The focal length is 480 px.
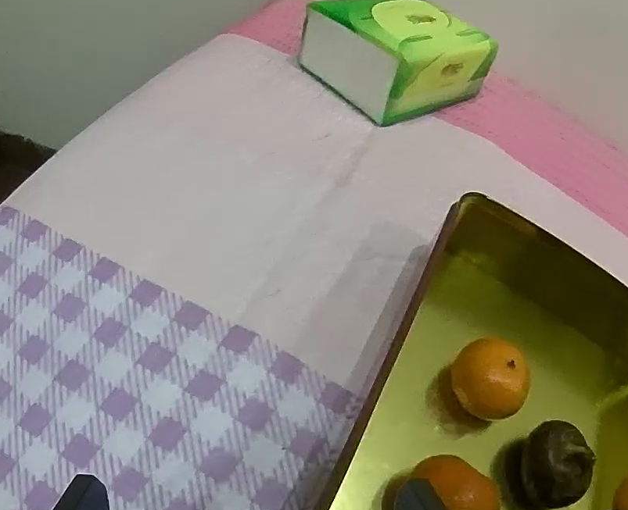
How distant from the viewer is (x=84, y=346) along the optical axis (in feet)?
0.624

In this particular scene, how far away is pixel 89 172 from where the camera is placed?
0.255 m

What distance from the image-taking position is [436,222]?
0.931 ft

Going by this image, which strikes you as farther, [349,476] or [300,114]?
[300,114]

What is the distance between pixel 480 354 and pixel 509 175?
18.7 centimetres

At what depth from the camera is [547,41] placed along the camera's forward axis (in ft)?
1.296

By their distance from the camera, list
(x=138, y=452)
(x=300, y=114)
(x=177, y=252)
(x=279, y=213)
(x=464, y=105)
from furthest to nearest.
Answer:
(x=464, y=105) → (x=300, y=114) → (x=279, y=213) → (x=177, y=252) → (x=138, y=452)

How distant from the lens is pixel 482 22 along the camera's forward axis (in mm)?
415

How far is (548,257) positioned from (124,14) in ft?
1.958

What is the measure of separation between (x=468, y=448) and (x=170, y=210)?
190mm

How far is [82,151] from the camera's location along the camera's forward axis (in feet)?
0.872

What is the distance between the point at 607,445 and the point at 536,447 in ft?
0.242

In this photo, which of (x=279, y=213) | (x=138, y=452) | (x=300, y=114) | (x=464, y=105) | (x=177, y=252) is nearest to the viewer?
(x=138, y=452)

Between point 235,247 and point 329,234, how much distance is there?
2.02 inches

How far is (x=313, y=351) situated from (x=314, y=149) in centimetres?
14.2

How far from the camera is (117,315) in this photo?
203 millimetres

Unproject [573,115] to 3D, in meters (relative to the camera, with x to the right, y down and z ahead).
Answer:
(0.266, -0.154, 0.429)

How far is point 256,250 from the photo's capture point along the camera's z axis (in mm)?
241

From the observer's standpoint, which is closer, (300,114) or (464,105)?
(300,114)

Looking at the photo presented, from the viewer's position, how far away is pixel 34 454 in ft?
0.513

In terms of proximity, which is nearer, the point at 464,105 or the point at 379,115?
the point at 379,115

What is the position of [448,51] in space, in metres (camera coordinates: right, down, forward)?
(0.099, -0.150, 0.318)

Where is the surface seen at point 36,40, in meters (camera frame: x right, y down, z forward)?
(-0.433, -0.385, 0.647)
